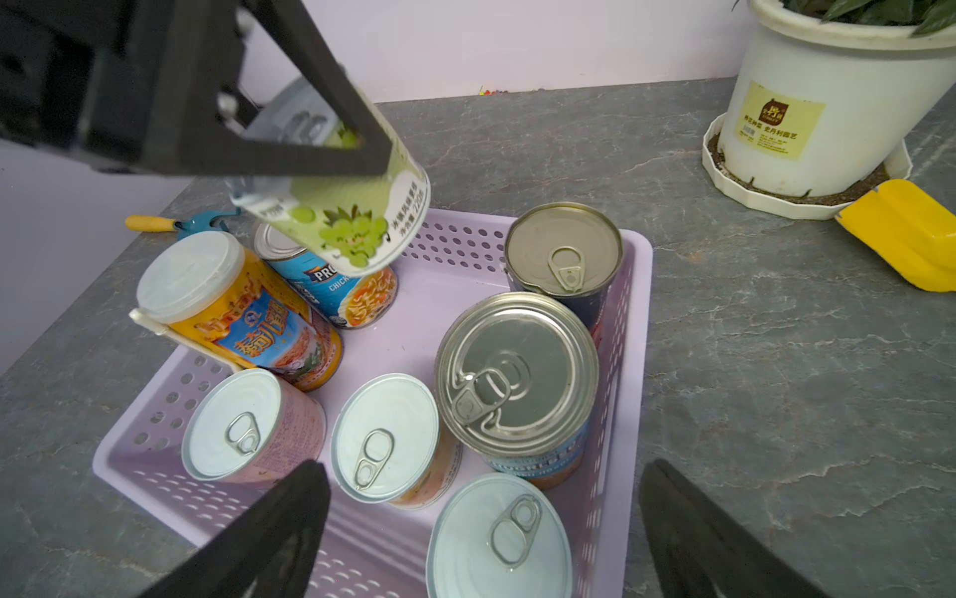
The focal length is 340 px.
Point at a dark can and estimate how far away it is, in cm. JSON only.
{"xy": [564, 253], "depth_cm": 21.3}
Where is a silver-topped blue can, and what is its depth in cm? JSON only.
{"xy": [517, 382], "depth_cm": 17.3}
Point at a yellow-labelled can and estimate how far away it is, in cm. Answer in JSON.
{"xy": [243, 315], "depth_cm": 23.5}
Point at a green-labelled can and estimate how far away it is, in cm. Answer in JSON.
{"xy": [351, 218], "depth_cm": 14.0}
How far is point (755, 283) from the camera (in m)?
0.29
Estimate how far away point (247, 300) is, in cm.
23.7
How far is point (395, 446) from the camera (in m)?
0.22
